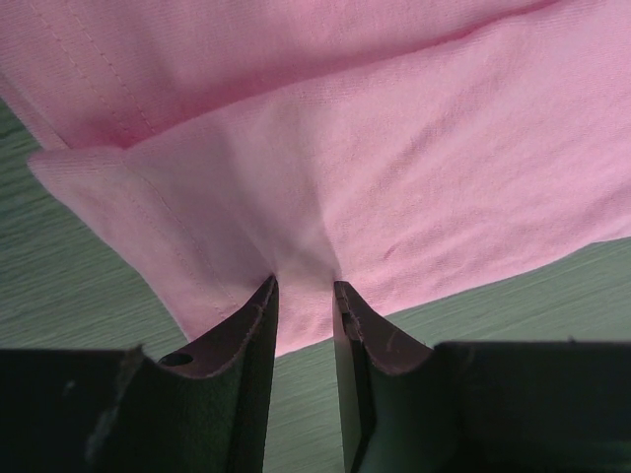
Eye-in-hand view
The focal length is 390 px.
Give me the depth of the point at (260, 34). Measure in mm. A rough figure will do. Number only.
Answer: 94
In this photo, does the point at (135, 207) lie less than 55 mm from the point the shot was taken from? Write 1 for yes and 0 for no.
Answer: 0
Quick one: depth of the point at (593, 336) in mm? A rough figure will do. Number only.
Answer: 259
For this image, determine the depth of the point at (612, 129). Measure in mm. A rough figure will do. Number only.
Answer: 136
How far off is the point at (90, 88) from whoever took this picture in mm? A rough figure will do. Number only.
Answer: 92
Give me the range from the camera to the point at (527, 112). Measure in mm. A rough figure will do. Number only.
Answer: 123
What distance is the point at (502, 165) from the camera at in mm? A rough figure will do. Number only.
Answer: 136
